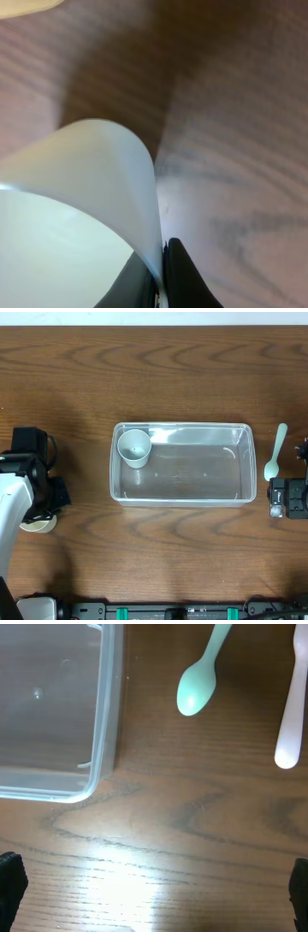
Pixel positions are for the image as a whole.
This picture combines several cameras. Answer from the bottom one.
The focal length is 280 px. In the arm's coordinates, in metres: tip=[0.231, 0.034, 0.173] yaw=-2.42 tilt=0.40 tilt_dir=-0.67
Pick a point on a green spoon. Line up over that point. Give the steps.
Green spoon: at (198, 680)
Spot straight below the gripper: (168, 805)
Error right in the image: about 0.028 m
Error up in the image: about 0.120 m
Image right, in the arm's axes = (cos(yaw), sin(yaw)) = (cos(-2.42), sin(-2.42)) = (-0.751, -0.661)
Image up, in the arm's axes = (-sin(yaw), cos(yaw)) = (0.661, -0.751)
Move = error right * image right + error up * image up = 0.028 * (-0.751, -0.661) + 0.120 * (0.661, -0.751) = (0.058, -0.109) m
New position = tip + move = (0.231, 0.034) + (0.058, -0.109) = (0.289, -0.075) m
Length of the move = sqrt(0.058^2 + (-0.109)^2) = 0.123 m
Lined up already (within 0.02 m)? 0.123 >= 0.02, so no
